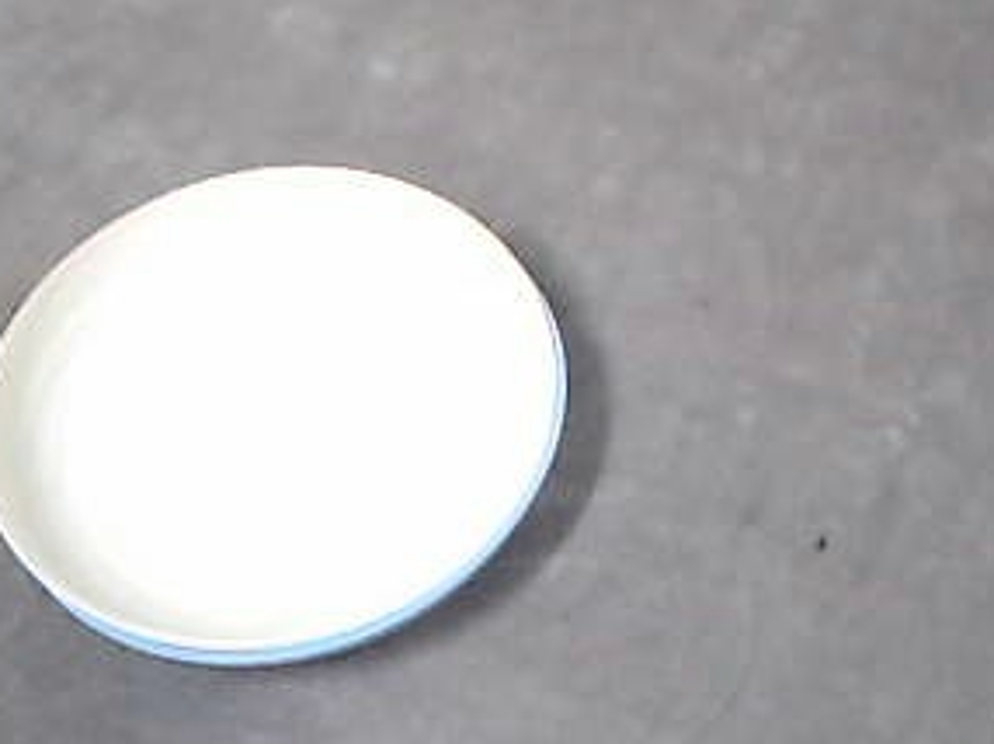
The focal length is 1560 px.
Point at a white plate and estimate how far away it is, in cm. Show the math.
Position in the image: (276, 405)
Edge pixels: (11, 544), (530, 284)
Size in the image = sqrt((530 - 11)**2 + (544 - 284)**2) = 580 px
Physical size ~ 19.8 cm
Depth = focal length * physical size / size in the image = 1560 * 19.8 / 580 = 53.3 cm
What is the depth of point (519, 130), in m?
0.639
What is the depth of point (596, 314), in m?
0.573
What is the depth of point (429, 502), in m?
0.520
